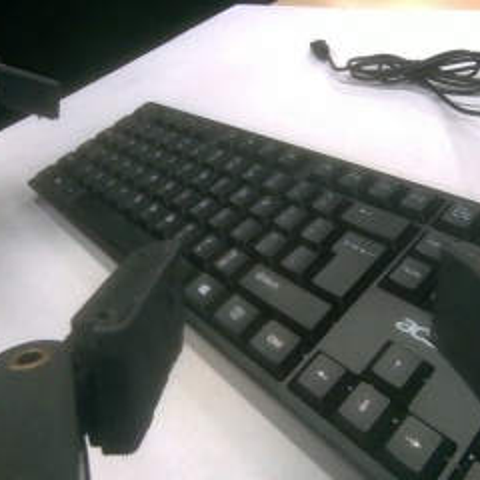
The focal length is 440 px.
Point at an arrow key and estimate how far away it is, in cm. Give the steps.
Location: (365, 407)
Edge pixels: (350, 434), (380, 394)
Size in pixels = sqrt((380 - 350)^2 + (434 - 394)^2) = 50 px
Real size ≈ 1.6 cm
Depth = focal length * real size / size in pixels = 440 * 1.6 / 50 = 14.1 cm
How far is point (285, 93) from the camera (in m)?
0.380
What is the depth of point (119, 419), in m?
0.070
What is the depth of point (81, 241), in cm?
29.1
